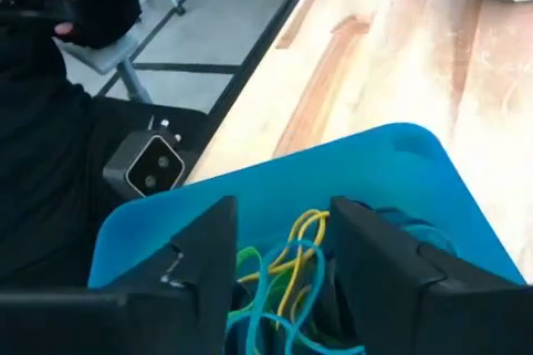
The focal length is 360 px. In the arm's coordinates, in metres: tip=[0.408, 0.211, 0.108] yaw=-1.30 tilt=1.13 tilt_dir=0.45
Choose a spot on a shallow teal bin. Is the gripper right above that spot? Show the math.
Shallow teal bin: pixel (385, 167)
Spot straight below the gripper: (357, 329)
Gap right in the image ≈ 0.036 m
Gap up in the image ≈ 0.069 m
Image right, in the arm's axes = (cos(yaw), sin(yaw)) = (cos(-1.30), sin(-1.30)) = (0.267, -0.964)
Image up, in the arm's axes = (-sin(yaw), cos(yaw)) = (0.964, 0.267)
Move = gap right * image right + gap up * image up = 0.036 * (0.267, -0.964) + 0.069 * (0.964, 0.267) = (0.076, -0.016) m
Target = tip + move = (0.408, 0.211) + (0.076, -0.016) = (0.484, 0.195) m
Distance to move = sqrt(0.076^2 + (-0.016)^2) = 0.078 m
Lined up (within 0.02 m)? 0.078 >= 0.02, so no
